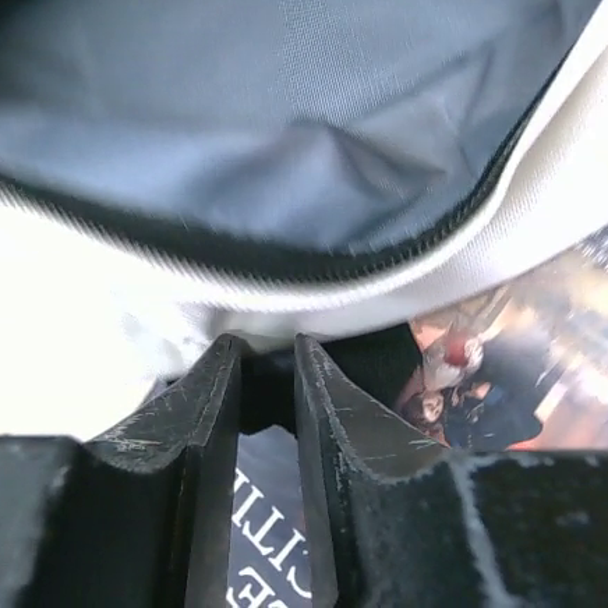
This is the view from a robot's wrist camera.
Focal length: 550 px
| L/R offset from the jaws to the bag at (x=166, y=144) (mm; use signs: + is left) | 30 |
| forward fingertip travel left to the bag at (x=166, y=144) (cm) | 5 |
